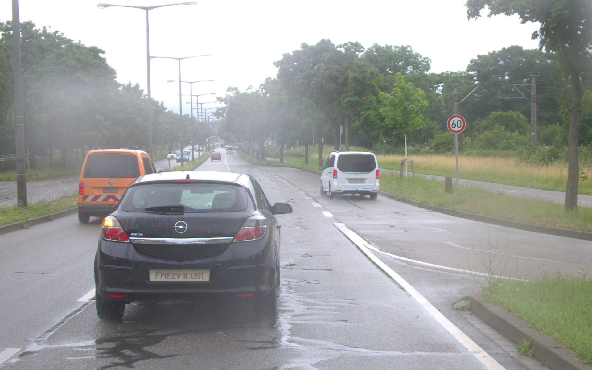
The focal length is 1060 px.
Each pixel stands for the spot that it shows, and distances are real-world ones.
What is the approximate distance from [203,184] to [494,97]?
1000 inches

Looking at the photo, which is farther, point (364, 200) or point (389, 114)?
point (389, 114)

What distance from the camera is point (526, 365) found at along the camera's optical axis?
804cm

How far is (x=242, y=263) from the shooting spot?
8847 mm

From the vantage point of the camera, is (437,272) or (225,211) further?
(437,272)

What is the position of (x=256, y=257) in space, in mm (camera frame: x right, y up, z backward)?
(-318, -642, -8947)

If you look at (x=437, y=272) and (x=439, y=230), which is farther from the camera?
(x=439, y=230)

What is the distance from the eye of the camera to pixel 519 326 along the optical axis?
911cm

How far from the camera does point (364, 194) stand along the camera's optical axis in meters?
40.5

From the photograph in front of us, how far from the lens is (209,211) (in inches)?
347

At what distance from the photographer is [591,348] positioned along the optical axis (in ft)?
25.1

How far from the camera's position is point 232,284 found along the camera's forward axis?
29.1ft

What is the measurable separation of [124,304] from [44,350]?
2.43ft

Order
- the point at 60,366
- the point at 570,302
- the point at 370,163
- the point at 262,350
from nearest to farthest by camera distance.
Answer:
1. the point at 60,366
2. the point at 262,350
3. the point at 570,302
4. the point at 370,163

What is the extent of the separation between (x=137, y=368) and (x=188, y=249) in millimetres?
1077

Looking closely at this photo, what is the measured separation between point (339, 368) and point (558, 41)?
21.3m

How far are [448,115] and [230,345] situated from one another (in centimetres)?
2587

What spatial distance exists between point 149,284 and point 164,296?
20cm

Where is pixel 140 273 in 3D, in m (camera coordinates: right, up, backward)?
(-1.29, -0.77, -8.88)

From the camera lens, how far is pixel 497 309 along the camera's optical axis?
33.3ft

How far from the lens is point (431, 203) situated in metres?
35.8

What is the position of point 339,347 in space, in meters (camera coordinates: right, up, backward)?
(0.38, -1.37, -8.79)

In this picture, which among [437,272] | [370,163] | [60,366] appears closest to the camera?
[60,366]
